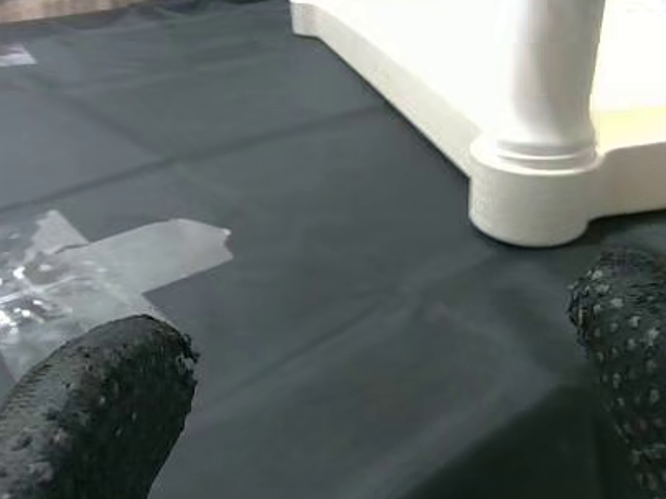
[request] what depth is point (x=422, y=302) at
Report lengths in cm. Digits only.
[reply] 24.3
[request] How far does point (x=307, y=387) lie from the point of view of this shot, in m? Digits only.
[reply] 0.202
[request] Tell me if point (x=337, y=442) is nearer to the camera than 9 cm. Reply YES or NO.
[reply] NO.
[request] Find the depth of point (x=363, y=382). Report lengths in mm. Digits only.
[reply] 204
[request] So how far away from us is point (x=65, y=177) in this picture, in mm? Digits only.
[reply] 362
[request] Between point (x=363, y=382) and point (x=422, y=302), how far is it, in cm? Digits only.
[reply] 5.0
